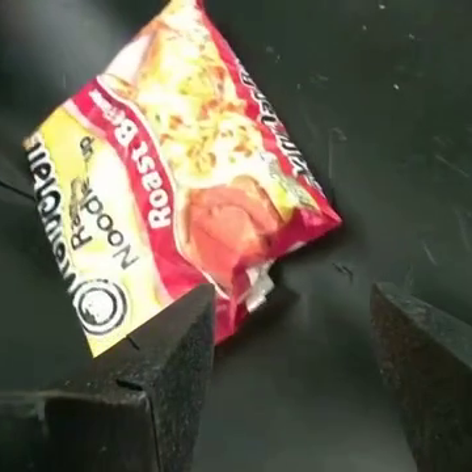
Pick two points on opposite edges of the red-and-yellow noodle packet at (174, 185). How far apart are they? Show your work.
Actual span ≈ 10.3 cm
Opposite edges: (59, 266), (275, 115)
Span in the image = √((275 − 59)² + (266 − 115)²) = 264 px
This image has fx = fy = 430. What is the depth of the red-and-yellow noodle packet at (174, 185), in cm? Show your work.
Depth = focal length × actual span ÷ span in the image = 430 × 10.3 ÷ 264 = 16.8 cm
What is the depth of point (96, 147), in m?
0.17
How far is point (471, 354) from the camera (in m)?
0.07
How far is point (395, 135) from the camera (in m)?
0.17
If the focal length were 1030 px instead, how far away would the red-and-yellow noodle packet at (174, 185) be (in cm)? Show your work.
Depth = focal length × actual span ÷ span in the image = 1030 × 10.3 ÷ 264 = 40.2 cm
